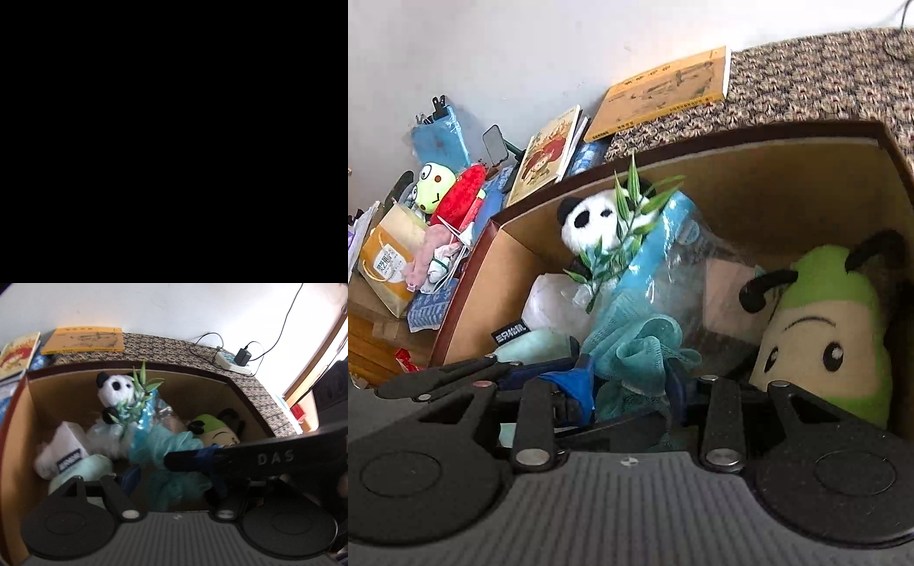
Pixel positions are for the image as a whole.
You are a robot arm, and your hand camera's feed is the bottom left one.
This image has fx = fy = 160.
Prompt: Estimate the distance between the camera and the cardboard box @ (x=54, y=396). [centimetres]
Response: 16

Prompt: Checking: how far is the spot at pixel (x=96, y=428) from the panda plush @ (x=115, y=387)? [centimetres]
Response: 5

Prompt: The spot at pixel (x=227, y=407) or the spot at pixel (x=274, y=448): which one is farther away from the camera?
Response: spot at pixel (x=227, y=407)

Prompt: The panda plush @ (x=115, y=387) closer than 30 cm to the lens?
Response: Yes.

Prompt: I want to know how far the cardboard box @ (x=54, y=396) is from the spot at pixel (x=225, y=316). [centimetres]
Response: 72

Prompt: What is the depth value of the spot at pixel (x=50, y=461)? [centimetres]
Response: 13

